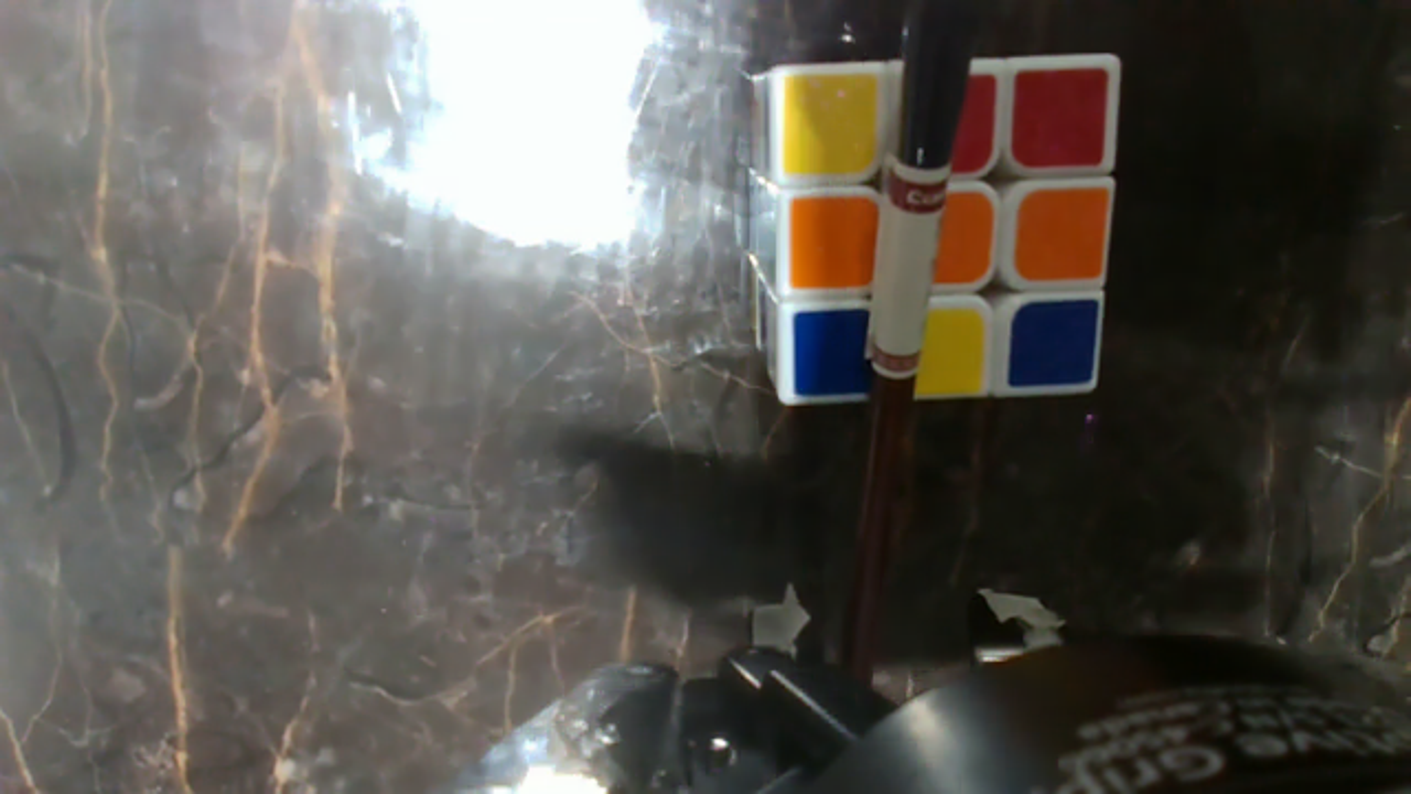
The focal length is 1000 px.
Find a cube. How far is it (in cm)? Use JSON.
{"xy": [1046, 320], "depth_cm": 16.8}
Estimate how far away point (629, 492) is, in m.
0.233
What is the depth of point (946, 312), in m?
0.166
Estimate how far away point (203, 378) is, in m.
0.220
